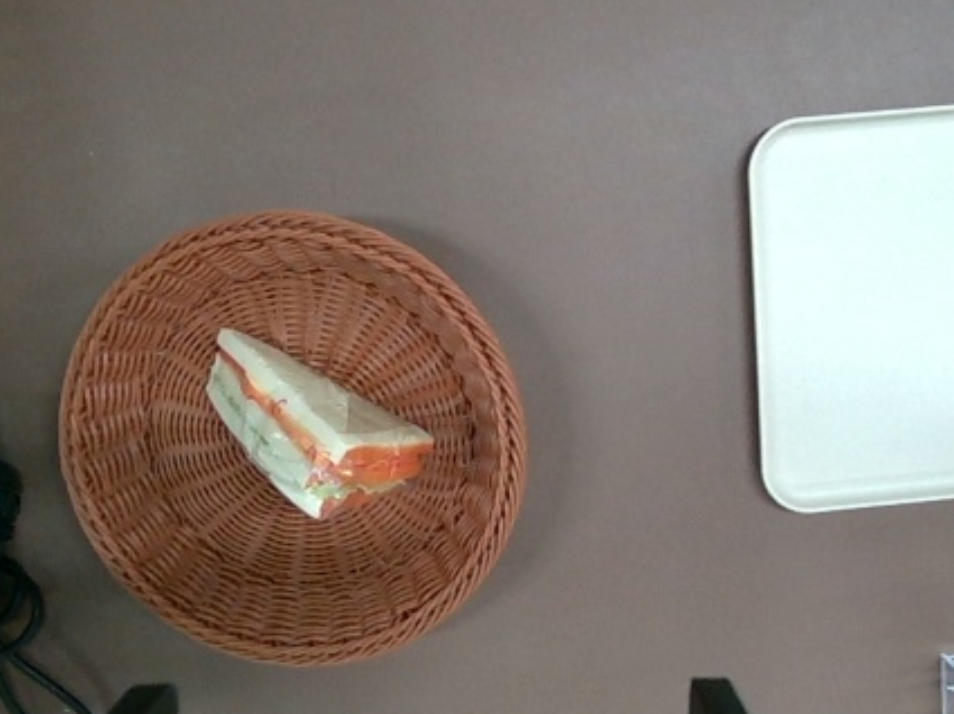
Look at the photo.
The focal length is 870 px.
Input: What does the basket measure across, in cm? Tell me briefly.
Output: It measures about 29.2 centimeters.
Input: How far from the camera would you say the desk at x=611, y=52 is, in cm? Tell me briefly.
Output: That's 55.9 centimeters.
